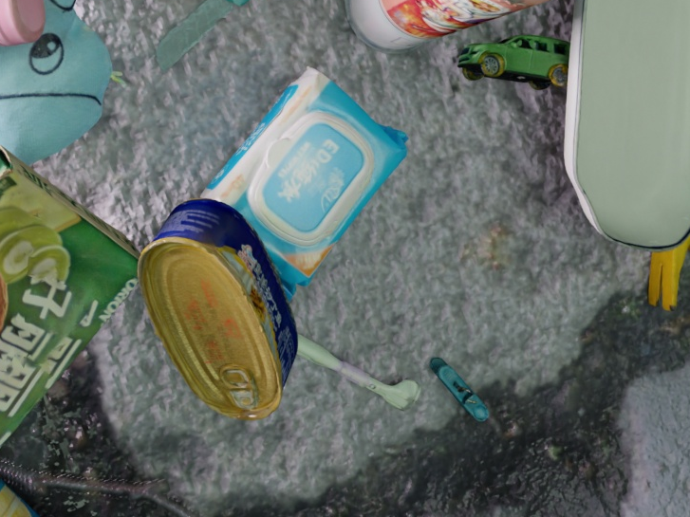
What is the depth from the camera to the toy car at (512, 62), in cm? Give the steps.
Edges: (459, 52), (568, 67)
True size across the line of sight ~ 7.8 cm
Apparent size = sqrt((568 - 459)**2 + (67 - 52)**2) = 110 px
Focal length ~ 870 px
Depth = focal length * true size / apparent size = 870 * 7.8 / 110 = 61.7 cm
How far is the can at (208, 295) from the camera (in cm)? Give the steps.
Edges: (171, 212), (272, 412)
True size across the line of sight ~ 14.3 cm
Apparent size = sqrt((272 - 171)**2 + (412 - 212)**2) = 224 px
Depth = focal length * true size / apparent size = 870 * 14.3 / 224 = 55.5 cm
